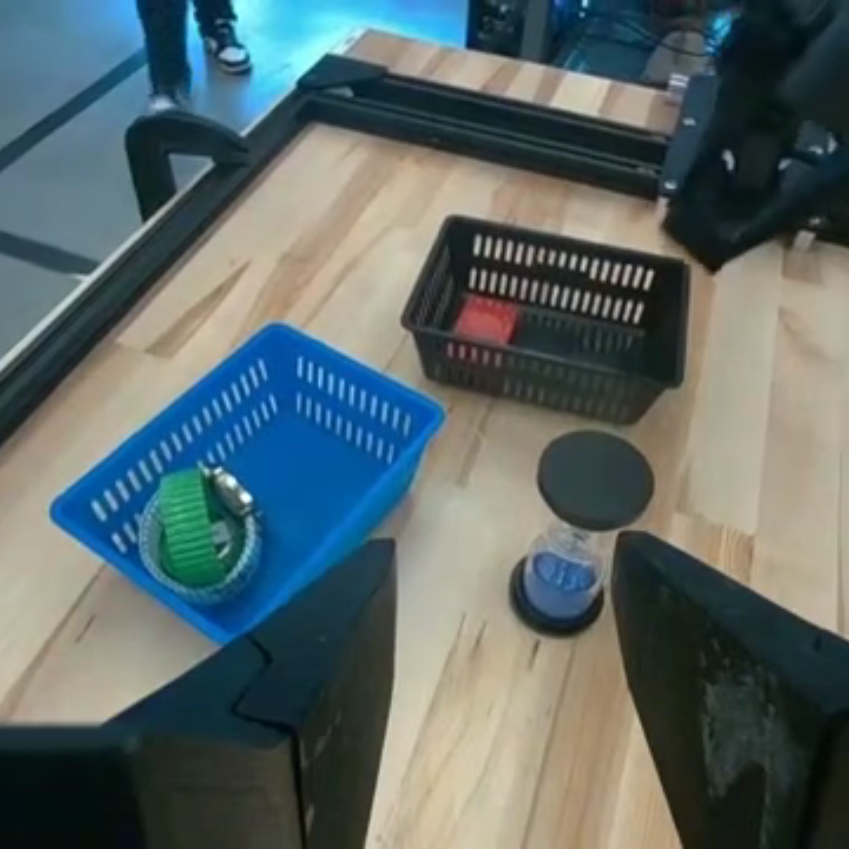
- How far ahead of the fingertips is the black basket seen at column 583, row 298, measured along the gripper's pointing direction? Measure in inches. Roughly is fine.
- Approximately 16in.
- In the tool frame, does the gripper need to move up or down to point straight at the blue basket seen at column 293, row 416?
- For pointing at the blue basket seen at column 293, row 416, the required vertical shift in the end effector's frame is down.
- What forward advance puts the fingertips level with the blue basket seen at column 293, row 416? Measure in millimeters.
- Around 314mm forward.
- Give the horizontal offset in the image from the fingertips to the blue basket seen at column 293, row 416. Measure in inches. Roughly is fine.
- Roughly 4in left.
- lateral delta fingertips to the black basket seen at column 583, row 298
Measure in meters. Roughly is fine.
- Roughly 0.08m right for the black basket seen at column 583, row 298.
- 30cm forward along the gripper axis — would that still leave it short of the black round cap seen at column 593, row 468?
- no
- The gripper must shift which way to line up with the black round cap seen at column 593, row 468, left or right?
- The answer is right.
